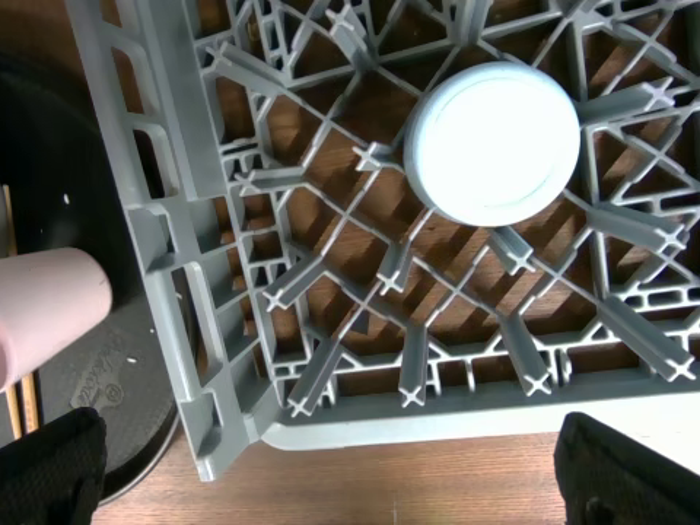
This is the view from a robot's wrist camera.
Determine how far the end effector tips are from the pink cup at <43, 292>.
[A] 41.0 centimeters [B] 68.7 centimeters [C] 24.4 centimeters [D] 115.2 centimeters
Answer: [C]
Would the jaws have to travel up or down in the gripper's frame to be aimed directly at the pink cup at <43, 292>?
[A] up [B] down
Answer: [B]
